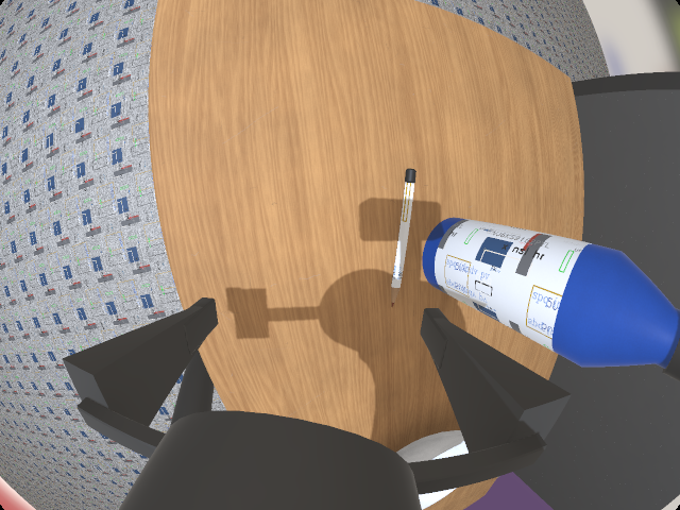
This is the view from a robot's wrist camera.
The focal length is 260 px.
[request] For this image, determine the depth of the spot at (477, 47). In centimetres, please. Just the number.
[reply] 16.6
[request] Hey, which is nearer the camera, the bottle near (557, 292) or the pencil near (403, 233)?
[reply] bottle
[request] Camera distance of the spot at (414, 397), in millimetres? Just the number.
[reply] 225
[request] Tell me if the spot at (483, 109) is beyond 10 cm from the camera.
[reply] yes
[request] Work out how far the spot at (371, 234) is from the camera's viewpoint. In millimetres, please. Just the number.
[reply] 171
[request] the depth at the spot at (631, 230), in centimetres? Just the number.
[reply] 27.0
